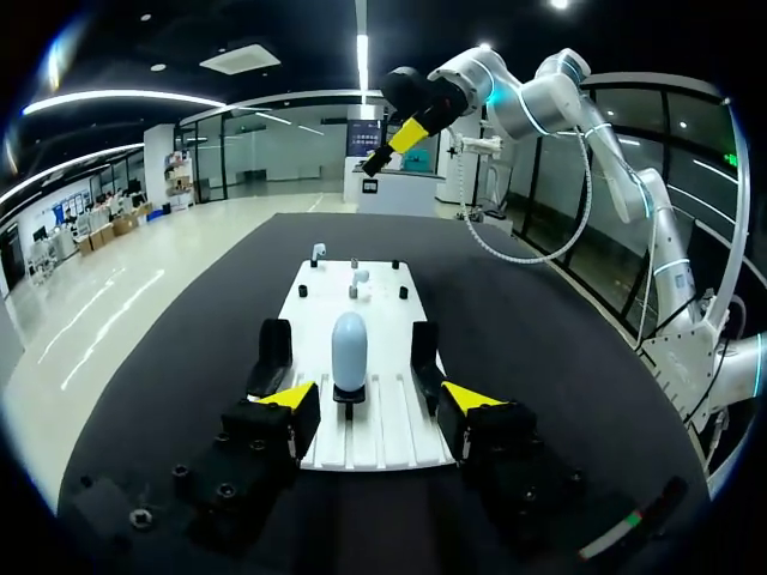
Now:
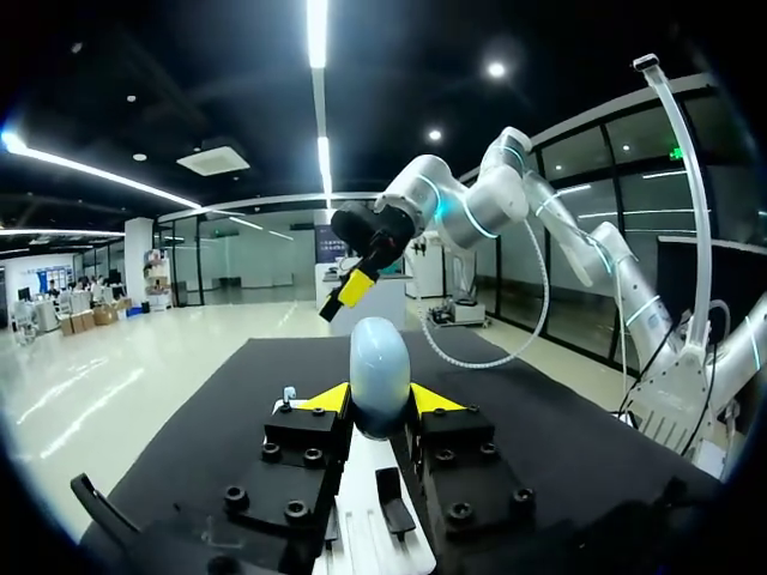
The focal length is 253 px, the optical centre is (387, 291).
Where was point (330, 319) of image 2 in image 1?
[371, 175]
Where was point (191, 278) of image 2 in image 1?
[214, 175]
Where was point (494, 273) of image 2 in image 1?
[527, 194]
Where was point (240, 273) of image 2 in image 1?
[265, 166]
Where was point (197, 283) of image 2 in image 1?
[220, 179]
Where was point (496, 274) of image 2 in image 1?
[529, 195]
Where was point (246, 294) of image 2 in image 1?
[271, 186]
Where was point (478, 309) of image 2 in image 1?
[506, 224]
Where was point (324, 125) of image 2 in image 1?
[364, 23]
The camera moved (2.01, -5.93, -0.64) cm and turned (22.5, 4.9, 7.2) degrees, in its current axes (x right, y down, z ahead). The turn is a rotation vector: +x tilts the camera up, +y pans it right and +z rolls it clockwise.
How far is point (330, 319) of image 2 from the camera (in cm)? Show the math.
Same point in image 1: (371, 175)
Lens distortion: too large to triangulate
Depth ~ 35.9 cm
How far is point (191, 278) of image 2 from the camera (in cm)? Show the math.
Same point in image 1: (214, 175)
Lens distortion: too large to triangulate
Depth ~ 449.9 cm
